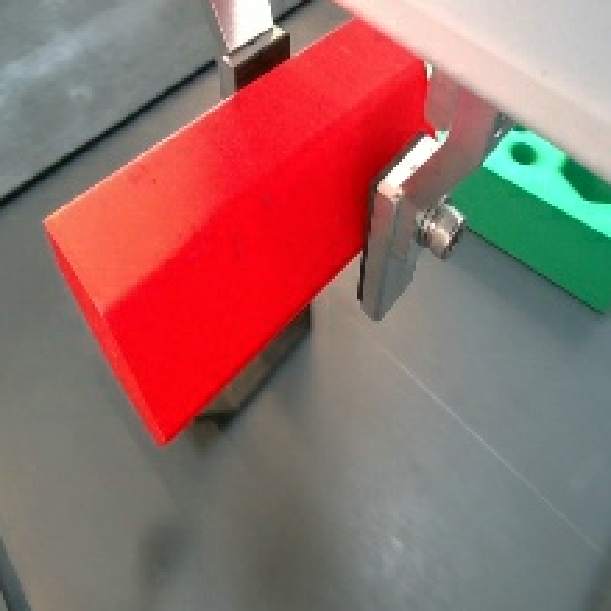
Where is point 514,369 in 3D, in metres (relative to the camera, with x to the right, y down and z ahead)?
(0.147, 0.034, 0.306)

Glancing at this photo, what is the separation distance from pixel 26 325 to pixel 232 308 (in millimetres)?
295

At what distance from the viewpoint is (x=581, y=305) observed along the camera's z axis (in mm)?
330

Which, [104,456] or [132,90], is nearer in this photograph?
[104,456]

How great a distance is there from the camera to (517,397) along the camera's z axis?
0.295 meters

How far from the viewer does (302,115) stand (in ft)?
0.438

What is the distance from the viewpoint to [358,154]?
139 millimetres

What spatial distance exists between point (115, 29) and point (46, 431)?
0.330 meters

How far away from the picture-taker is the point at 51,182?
423mm

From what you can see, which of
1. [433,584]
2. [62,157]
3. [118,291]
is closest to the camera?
[118,291]

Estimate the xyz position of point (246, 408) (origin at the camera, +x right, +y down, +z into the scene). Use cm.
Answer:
(-4.0, 5.3, 29.9)

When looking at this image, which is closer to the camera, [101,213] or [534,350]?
[101,213]

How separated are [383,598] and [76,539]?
185 mm

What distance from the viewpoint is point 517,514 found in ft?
0.848

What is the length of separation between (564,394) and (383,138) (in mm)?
230

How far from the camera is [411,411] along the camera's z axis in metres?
0.293

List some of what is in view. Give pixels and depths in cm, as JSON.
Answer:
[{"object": "board", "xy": [573, 210], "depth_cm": 30.7}]

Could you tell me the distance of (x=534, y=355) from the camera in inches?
12.22
